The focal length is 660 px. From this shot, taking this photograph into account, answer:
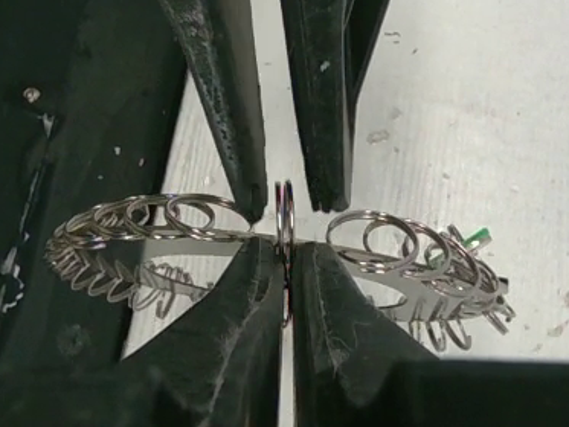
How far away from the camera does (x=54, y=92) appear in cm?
36.1

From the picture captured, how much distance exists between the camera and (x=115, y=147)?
0.355 meters

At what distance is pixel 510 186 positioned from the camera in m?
0.347

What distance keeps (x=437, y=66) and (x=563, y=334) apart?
0.156m

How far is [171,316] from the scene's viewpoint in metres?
0.335

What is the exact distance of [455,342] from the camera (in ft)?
1.046

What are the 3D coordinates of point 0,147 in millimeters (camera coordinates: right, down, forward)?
(-151, -36, 355)

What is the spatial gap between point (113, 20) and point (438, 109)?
18.8 centimetres

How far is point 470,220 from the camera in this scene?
1.126 ft

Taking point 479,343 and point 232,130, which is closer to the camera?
point 232,130

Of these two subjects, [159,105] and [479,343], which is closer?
[479,343]

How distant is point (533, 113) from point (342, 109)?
25.9cm

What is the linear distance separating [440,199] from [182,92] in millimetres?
151

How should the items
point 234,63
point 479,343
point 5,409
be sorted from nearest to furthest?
point 5,409, point 234,63, point 479,343

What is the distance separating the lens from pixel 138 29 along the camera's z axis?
370 millimetres

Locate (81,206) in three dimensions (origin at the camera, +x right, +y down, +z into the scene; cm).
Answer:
(-10.5, -0.4, 34.7)

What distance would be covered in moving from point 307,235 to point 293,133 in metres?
0.057

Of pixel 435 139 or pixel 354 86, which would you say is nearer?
pixel 354 86

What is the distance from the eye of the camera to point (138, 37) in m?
0.369

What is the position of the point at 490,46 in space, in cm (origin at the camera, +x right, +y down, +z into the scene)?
(11.6, -9.4, 36.6)

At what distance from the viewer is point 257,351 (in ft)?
0.307

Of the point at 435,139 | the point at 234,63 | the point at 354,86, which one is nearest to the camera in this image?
the point at 234,63

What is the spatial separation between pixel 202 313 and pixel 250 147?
0.047 m
